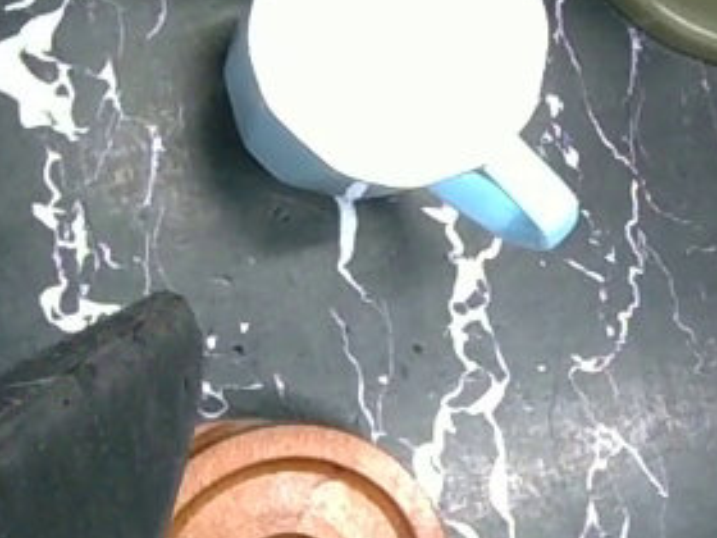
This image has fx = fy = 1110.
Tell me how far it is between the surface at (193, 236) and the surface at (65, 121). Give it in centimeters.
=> about 5.7 cm
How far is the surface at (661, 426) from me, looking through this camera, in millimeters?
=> about 434 mm
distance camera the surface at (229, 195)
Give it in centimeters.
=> about 39.9 cm
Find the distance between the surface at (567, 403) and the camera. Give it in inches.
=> about 16.8 in
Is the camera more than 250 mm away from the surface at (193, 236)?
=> yes
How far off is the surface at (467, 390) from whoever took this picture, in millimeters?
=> about 417 mm
